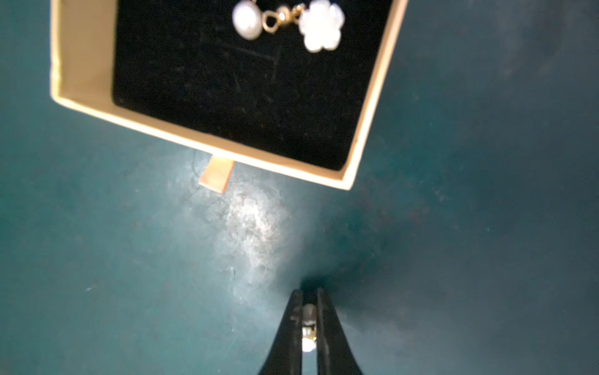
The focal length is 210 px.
<question>Which one is closer up, the pearl-and-flower earring seen at [284, 19] or the desk seen at [130, 275]?</question>
<answer>It looks like the pearl-and-flower earring is nearer.</answer>
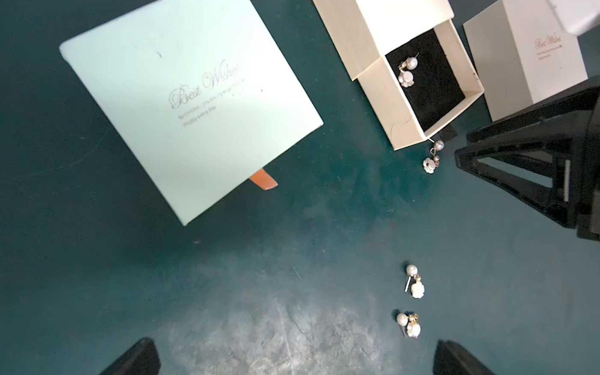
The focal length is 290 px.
<question>Which one is closer up, pixel [425, 133] or pixel [211, 272]?</question>
<answer>It looks like pixel [211, 272] is nearer.</answer>
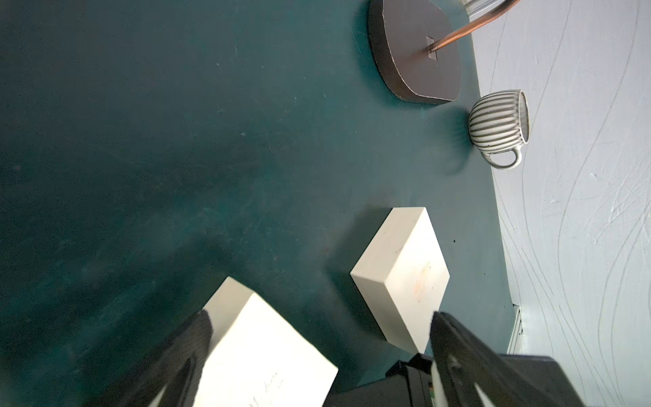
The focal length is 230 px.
<question>Which one is closer up, pixel [245, 110] or pixel [101, 288]?</question>
<answer>It looks like pixel [101, 288] is nearer.</answer>
